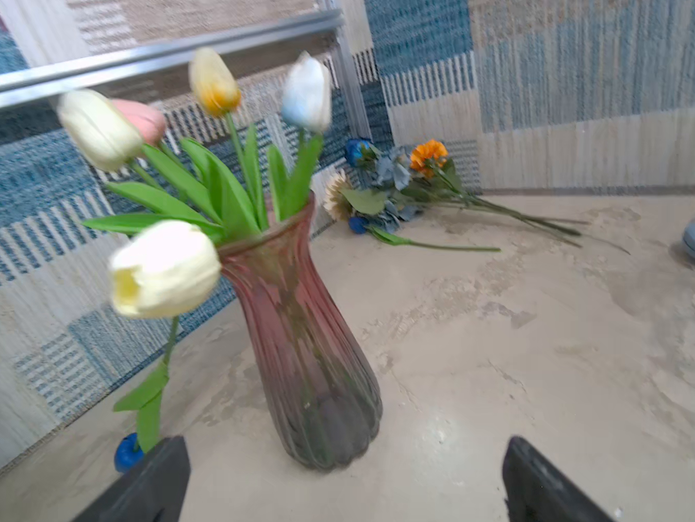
(1) Hey, is the tulips at <163, 269> within 0.2 meters of your fingertips right now? Answer in JSON.
Solution: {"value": true}
(2) Sighting down the gripper, is the vase at <304, 366> within 0.043 meters of that line? Answer in JSON.
Solution: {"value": false}
(3) Along the approach direction, how far is the vase at <304, 366> past the fingertips? (Unit: metres) Answer in JSON.
Solution: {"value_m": 0.143}
